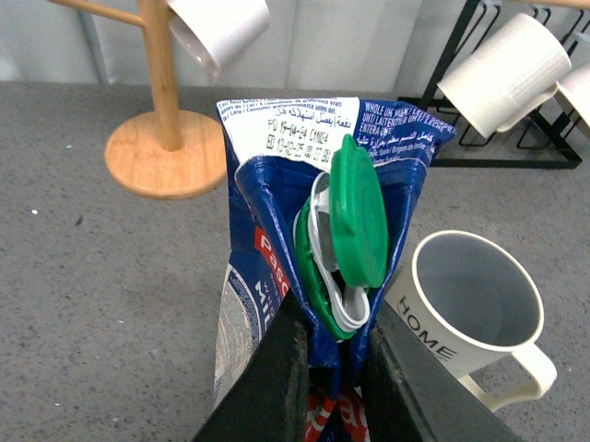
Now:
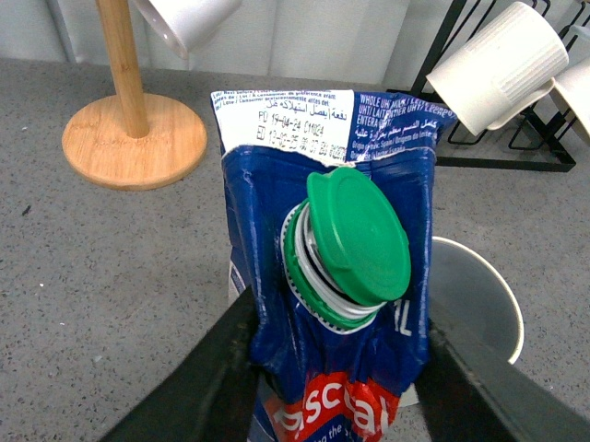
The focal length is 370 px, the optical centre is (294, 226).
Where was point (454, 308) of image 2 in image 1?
[476, 297]
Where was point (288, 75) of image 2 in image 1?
[304, 88]
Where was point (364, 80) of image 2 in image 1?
[376, 89]
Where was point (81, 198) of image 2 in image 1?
[126, 208]
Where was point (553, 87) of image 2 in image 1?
[557, 90]
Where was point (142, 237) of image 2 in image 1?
[184, 242]
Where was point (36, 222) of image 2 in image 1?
[88, 231]
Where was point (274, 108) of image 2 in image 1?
moved
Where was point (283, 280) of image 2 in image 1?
moved
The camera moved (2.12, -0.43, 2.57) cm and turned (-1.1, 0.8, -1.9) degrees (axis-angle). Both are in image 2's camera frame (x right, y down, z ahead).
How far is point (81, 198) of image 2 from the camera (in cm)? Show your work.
In image 1: (126, 208)
Lens distortion: small
Corrected for the turn = (126, 208) rotated by (1.1, -0.8, 1.9) degrees = (120, 195)
Shift in x = 120 - 81 = 39 px
Pixels from centre = 120 - 294 = -174 px
Depth = (focal length * move right - pixels from centre * move ahead) / shift = (370 * 2.12 - (-174) * 2.57) / 39 = (784.4 - (-447.18)) / 39 = 1231.58 / 39 = 31.6 cm
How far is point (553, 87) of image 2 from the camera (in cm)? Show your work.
In image 1: (557, 90)
Lens distortion: small
Corrected for the turn = (557, 90) rotated by (1.1, -0.8, 1.9) degrees = (556, 92)
Shift in y = 92 - 87 = 5 px, too small to triangulate
Estimated depth: about 38.9 cm
